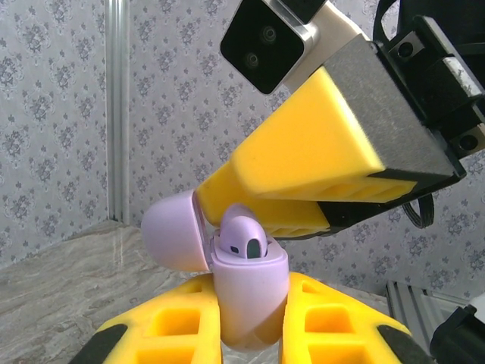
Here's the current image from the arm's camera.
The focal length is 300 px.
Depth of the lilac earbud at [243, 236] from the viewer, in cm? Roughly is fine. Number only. 7
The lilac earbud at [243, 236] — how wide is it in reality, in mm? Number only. 11
